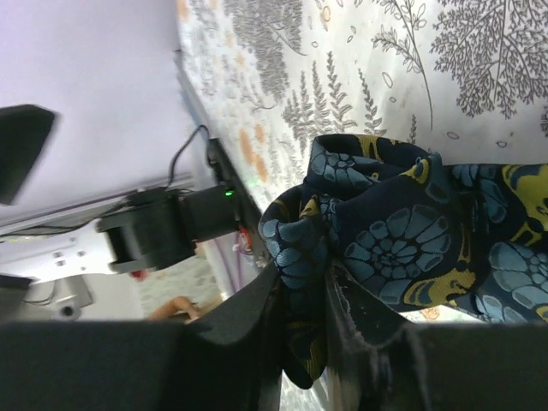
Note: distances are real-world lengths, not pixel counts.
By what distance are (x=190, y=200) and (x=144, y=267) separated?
0.090 meters

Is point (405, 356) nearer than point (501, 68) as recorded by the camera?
Yes

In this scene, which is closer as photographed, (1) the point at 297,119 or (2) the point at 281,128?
(1) the point at 297,119

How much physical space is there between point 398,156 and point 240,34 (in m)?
0.231

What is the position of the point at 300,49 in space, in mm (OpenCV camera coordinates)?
(17, -98, 233)

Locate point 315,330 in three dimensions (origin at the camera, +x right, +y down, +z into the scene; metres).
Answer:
(0.013, 0.039, 0.114)

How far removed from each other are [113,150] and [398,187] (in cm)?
69.0

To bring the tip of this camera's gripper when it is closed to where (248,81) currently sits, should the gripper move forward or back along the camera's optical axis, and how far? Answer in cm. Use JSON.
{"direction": "forward", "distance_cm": 18.9}

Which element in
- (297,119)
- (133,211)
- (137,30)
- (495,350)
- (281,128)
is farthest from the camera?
(137,30)

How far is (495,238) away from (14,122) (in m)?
0.210

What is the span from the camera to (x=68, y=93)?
24.08 inches

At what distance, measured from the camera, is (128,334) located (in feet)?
0.114

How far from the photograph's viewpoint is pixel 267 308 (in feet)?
0.281

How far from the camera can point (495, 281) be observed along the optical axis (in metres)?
0.124

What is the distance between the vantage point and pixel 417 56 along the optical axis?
0.145 m

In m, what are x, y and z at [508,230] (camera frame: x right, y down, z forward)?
(0.078, 0.008, 0.116)

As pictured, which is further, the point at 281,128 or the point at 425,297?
the point at 281,128

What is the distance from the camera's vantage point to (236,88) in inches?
14.76

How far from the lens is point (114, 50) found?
58.6cm

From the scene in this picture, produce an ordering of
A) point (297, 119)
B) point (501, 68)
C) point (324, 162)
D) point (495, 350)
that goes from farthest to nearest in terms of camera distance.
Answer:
1. point (297, 119)
2. point (324, 162)
3. point (501, 68)
4. point (495, 350)

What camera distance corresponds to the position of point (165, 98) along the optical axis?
675 millimetres

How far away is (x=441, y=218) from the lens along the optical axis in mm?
119

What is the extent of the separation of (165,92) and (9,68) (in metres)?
0.214

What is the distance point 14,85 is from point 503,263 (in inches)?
26.54

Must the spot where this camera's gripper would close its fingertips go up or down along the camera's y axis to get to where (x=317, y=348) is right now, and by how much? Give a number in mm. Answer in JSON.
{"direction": "down", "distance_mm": 25}

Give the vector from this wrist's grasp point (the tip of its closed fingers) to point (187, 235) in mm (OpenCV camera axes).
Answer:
(-113, 15, 291)

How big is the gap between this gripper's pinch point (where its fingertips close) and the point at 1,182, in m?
0.167
